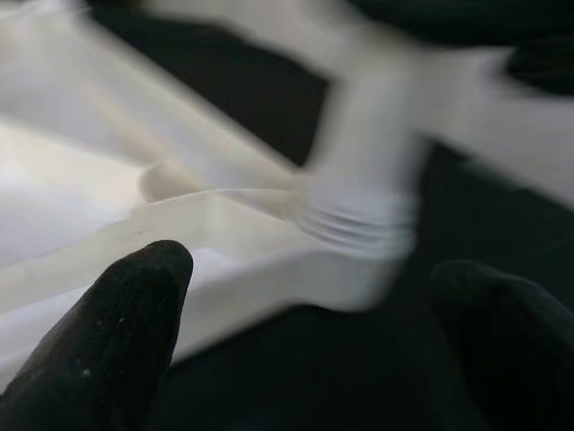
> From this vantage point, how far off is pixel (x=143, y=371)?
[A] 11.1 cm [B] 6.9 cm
[B]
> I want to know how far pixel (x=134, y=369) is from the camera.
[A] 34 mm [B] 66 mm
[B]
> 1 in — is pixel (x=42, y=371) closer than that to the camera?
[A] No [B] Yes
[A]
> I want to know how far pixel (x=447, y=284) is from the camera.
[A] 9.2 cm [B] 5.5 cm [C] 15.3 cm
[A]
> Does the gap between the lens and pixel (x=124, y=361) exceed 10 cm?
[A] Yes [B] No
[B]
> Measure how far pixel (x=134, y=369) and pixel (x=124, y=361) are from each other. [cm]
0.3 cm
